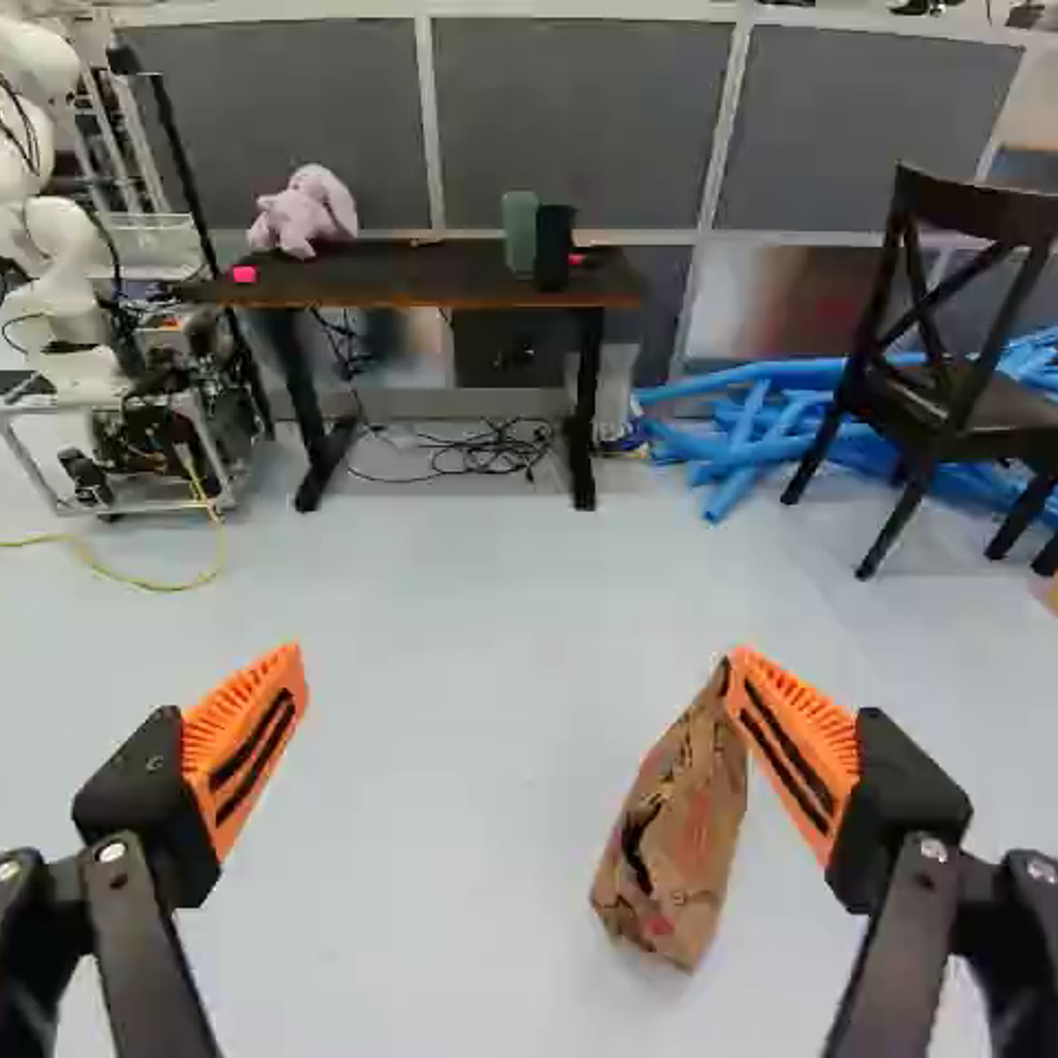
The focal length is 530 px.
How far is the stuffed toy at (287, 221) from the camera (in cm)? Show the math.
Actual span ≈ 32.6 cm
Endpoints: (247, 240), (349, 192)
Span in the image = √((349 - 247)² + (240 - 192)²) = 113 px
Distance = focal length × actual span / span in the image = 530 × 32.6 / 113 = 152.9 cm
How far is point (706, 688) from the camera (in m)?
0.86
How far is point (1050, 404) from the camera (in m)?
1.31
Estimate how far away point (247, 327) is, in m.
1.76
